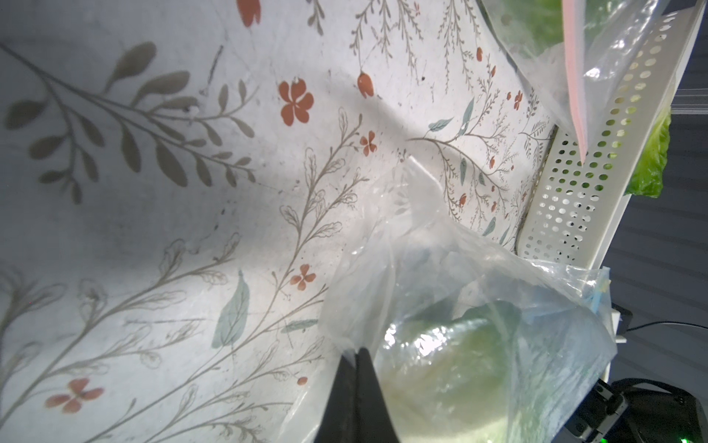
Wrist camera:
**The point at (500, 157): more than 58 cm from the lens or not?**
No

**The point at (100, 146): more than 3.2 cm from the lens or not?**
Yes

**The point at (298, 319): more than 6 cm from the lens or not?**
Yes

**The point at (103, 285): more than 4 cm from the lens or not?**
Yes

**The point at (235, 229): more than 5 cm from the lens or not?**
Yes

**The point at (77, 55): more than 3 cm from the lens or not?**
Yes

